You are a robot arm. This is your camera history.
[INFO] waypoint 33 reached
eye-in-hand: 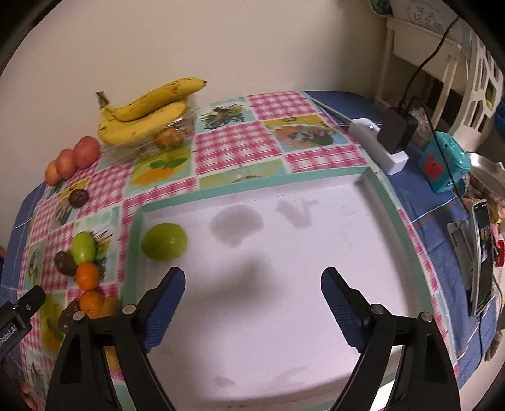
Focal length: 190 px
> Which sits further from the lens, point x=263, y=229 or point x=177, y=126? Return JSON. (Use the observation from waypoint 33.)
{"value": "point x=177, y=126"}
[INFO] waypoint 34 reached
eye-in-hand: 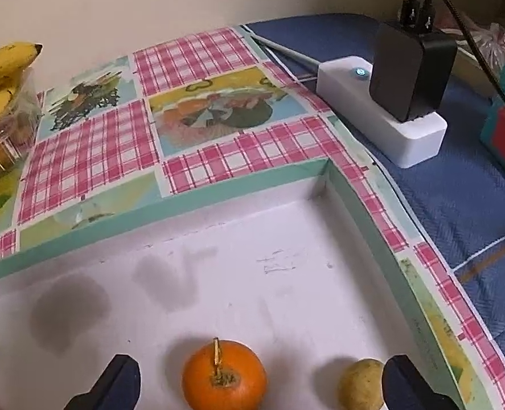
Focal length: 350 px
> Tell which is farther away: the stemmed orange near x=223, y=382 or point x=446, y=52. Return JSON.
{"value": "point x=446, y=52"}
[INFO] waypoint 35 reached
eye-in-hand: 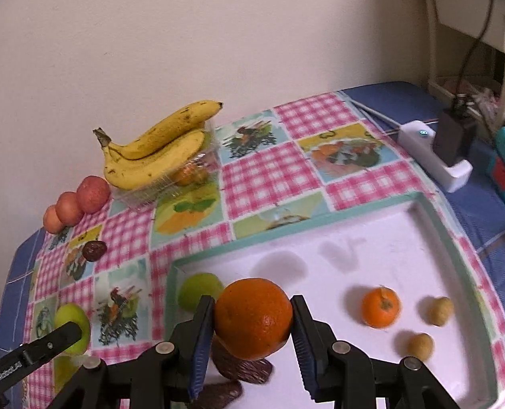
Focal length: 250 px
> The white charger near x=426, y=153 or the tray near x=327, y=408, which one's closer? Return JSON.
{"value": "tray"}
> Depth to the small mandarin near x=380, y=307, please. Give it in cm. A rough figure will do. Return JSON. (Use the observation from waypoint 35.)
{"value_cm": 16}
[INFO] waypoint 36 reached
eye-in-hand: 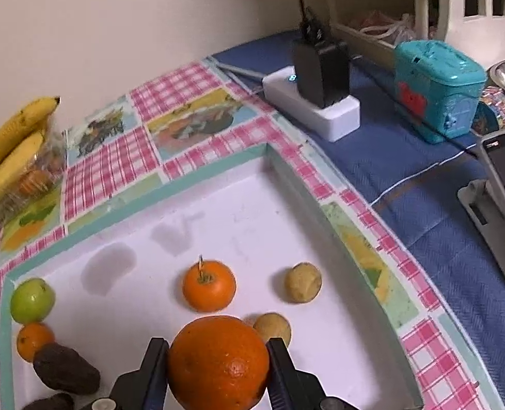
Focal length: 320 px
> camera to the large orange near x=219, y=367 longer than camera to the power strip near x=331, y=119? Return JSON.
{"value": false}
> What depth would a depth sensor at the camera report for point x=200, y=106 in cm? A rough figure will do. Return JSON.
{"value_cm": 39}
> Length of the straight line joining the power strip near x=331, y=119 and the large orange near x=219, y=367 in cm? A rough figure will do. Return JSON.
{"value_cm": 25}
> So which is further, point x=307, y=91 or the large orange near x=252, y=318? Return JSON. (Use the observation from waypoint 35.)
{"value": "point x=307, y=91"}
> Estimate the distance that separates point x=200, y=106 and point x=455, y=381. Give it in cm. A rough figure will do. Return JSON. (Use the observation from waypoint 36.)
{"value_cm": 38}
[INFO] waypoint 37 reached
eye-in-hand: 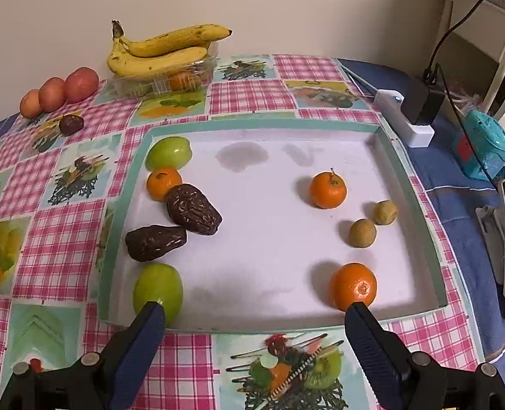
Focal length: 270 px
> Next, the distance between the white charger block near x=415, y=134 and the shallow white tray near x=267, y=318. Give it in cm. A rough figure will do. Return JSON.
{"value_cm": 31}
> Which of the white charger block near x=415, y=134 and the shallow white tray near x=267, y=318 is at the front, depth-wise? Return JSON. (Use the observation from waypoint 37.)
{"value": "shallow white tray"}
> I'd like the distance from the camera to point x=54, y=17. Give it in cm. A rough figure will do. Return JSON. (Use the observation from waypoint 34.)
{"value_cm": 32}
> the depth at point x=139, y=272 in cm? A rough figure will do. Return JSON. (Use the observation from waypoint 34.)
{"value_cm": 19}
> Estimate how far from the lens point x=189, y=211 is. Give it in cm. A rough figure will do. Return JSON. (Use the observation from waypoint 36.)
{"value_cm": 27}
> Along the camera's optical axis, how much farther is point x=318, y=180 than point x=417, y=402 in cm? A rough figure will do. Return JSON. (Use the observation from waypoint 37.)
{"value_cm": 19}
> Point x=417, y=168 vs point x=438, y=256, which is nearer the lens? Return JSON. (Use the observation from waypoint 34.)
{"value": "point x=438, y=256"}
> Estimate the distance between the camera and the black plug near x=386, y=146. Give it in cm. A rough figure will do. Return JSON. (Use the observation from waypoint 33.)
{"value_cm": 22}
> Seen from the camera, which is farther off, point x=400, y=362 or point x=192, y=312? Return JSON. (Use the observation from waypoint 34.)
{"value": "point x=192, y=312"}
